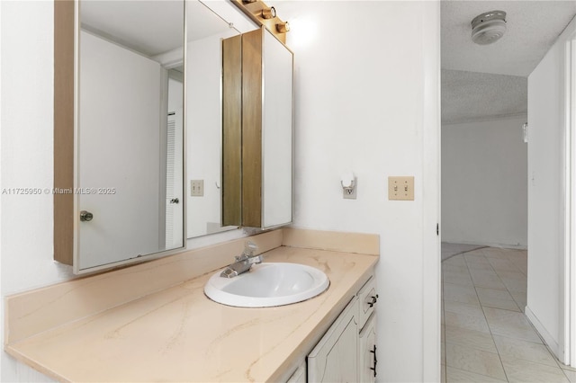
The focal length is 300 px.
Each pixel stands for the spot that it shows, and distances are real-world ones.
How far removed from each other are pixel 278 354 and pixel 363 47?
1.54 meters

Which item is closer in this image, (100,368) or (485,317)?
(100,368)

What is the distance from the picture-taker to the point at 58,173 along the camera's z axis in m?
0.77

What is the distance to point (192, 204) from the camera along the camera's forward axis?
1.21 metres

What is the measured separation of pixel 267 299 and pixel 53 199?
645 mm

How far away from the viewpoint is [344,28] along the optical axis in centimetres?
164

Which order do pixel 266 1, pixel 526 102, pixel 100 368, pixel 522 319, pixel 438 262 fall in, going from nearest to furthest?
1. pixel 100 368
2. pixel 438 262
3. pixel 266 1
4. pixel 522 319
5. pixel 526 102

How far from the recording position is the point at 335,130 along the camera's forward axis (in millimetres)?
1671

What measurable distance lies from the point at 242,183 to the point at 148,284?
65 centimetres

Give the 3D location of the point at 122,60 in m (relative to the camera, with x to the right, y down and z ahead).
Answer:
(-0.49, -0.39, 0.89)

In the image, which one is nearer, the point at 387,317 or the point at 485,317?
the point at 387,317

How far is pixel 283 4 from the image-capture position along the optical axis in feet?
5.95

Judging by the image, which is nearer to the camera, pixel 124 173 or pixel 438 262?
pixel 124 173

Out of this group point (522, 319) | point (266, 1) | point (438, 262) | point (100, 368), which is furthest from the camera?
point (522, 319)

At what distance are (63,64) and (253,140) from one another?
2.70ft

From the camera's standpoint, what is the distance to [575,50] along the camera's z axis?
1842mm

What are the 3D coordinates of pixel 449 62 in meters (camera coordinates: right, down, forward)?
(1.37, -1.10, 2.54)

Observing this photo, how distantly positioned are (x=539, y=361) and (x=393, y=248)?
145 cm

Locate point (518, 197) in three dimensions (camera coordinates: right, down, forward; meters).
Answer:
(4.25, 0.11, 5.49)

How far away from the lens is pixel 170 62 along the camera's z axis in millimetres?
1038

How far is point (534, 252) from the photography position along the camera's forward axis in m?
2.50

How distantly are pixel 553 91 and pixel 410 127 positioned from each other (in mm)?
1463

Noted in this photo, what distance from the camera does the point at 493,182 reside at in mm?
5703
